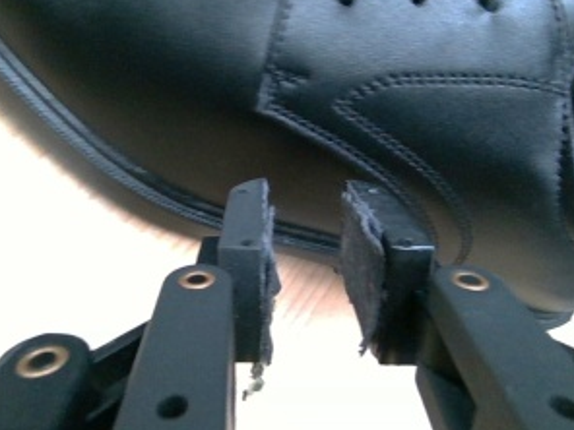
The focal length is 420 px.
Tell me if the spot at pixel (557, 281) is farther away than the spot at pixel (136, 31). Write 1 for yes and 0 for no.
1
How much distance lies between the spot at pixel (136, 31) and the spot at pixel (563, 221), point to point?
14.7 centimeters
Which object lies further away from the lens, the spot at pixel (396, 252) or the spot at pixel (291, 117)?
the spot at pixel (291, 117)
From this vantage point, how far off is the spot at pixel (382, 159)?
13.1 centimeters
